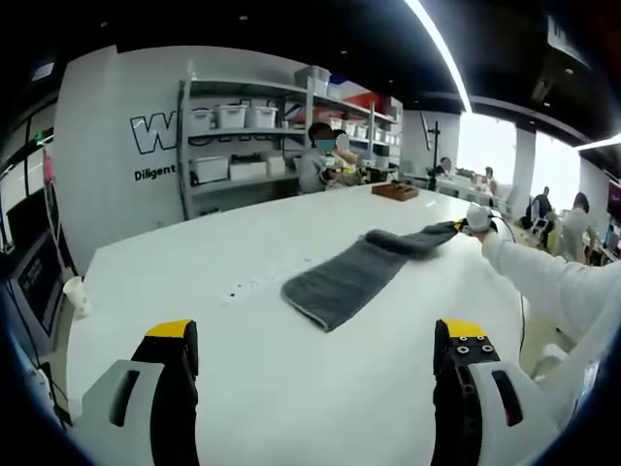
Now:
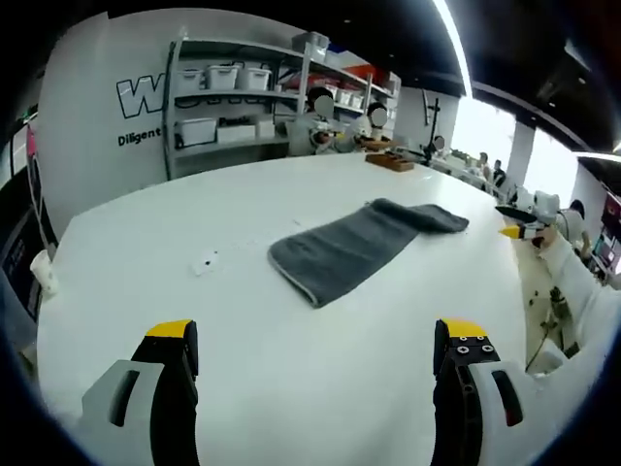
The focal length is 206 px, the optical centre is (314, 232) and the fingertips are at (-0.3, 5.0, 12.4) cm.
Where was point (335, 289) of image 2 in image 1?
[342, 315]
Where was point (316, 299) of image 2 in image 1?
[327, 325]
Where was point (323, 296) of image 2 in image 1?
[332, 322]
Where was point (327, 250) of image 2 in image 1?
[331, 284]
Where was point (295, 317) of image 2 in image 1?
[305, 344]
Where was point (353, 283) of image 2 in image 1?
[355, 309]
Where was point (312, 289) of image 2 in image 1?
[323, 317]
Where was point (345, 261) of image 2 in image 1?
[348, 291]
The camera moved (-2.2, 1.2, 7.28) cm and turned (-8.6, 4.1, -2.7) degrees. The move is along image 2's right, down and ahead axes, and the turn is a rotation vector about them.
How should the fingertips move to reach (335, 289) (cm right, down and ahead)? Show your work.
Match in image 1: (342, 315)
Lens distortion: too large to triangulate
Depth ≈ 30.9 cm
Right of the camera ≈ 3.3 cm
Down from the camera ≈ 8.7 cm
From the fingertips = (right, down, depth) - fingertips = (3.3, 8.7, 30.9) - (-0.3, 5.0, 12.4) = (3.6, 3.7, 18.5) cm
Would the fingertips close on that exact spot? no
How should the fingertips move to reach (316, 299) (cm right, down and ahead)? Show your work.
Match in image 1: (327, 325)
Lens distortion: small
With the camera's turn undone = (327, 325) rotated by (8.6, -4.1, 2.7) degrees = (308, 290)
Shift in y = 290 - 299 = -9 px, too small to triangulate
Depth ≈ 28.7 cm
Right of the camera ≈ 0.3 cm
Down from the camera ≈ 9.6 cm
From the fingertips = (right, down, depth) - fingertips = (0.3, 9.6, 28.7) - (-0.3, 5.0, 12.4) = (0.6, 4.6, 16.3) cm
Would the fingertips close on that exact spot? no
